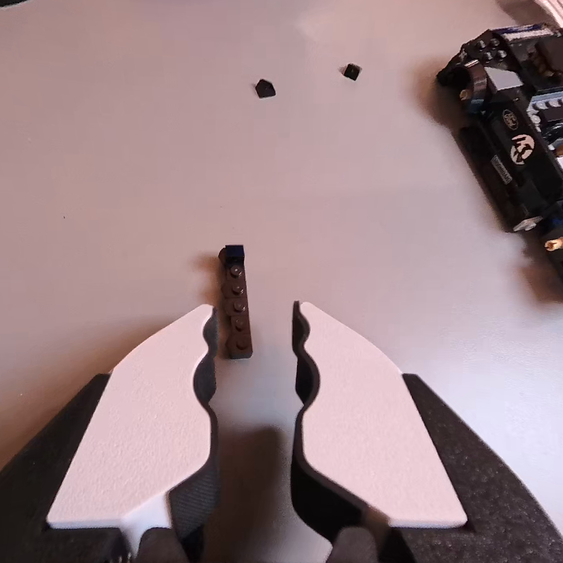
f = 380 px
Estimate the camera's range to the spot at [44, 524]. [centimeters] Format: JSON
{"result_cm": 5}
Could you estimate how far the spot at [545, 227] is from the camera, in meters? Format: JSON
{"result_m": 0.21}
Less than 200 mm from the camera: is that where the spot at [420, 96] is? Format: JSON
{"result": false}
